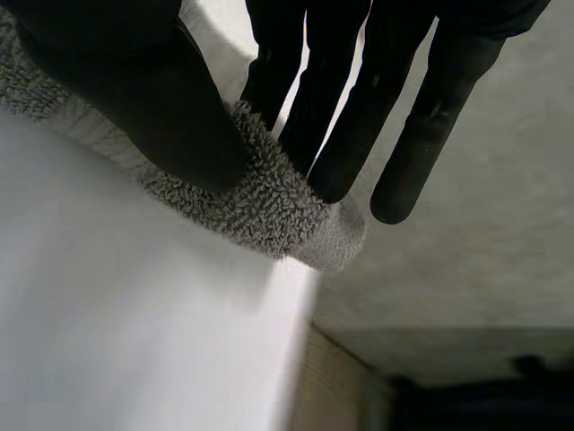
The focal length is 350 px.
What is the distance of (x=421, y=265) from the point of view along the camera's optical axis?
3.084 ft

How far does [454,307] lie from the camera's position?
3.352 ft

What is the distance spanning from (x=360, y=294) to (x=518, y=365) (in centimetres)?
57.6

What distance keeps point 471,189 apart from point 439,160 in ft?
0.34

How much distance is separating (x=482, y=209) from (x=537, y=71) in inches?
11.97

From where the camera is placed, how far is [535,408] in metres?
1.06

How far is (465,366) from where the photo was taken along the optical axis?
1213 mm

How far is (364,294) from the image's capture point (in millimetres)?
1088

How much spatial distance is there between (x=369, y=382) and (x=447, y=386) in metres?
0.29

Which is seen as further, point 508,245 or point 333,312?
point 333,312

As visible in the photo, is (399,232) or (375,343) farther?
(375,343)

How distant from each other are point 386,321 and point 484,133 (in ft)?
2.33

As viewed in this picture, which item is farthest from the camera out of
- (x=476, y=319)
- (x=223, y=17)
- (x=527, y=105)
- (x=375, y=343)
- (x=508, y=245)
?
(x=375, y=343)

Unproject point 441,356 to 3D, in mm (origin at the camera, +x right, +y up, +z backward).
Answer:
(546, -499, -1213)

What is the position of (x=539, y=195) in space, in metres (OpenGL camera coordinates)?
(0.524, 0.035, -0.718)

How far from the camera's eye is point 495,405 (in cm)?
115.4

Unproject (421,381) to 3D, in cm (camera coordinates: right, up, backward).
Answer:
(53.6, -65.5, -136.3)

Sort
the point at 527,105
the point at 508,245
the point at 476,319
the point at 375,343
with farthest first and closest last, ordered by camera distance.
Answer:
1. the point at 375,343
2. the point at 476,319
3. the point at 508,245
4. the point at 527,105

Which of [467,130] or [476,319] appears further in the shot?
[476,319]

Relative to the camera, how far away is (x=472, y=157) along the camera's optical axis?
2.304 feet

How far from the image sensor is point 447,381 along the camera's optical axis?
1312mm

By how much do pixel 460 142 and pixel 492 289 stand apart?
470 millimetres

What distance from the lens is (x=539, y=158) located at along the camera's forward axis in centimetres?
66.7
